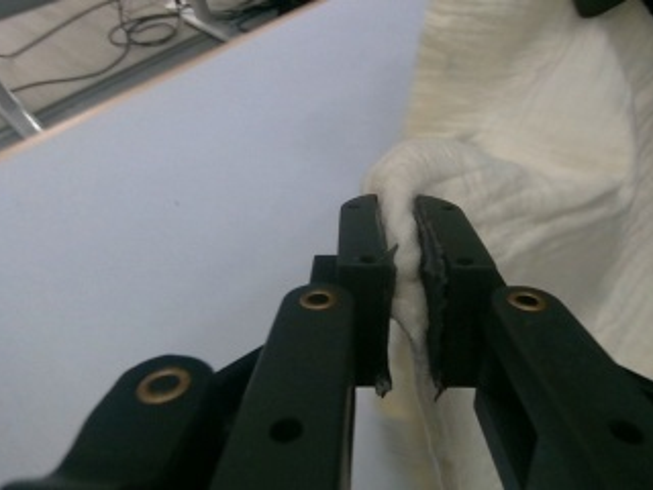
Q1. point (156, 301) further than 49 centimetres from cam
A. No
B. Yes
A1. A

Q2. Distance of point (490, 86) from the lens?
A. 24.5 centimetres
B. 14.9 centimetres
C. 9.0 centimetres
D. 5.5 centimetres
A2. A

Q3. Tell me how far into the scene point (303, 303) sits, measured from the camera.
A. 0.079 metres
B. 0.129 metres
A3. A

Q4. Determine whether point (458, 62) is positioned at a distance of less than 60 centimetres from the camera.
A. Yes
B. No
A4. A

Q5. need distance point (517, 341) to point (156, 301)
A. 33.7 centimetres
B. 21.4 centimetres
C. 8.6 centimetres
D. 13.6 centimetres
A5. B

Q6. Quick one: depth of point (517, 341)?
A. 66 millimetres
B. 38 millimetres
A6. A

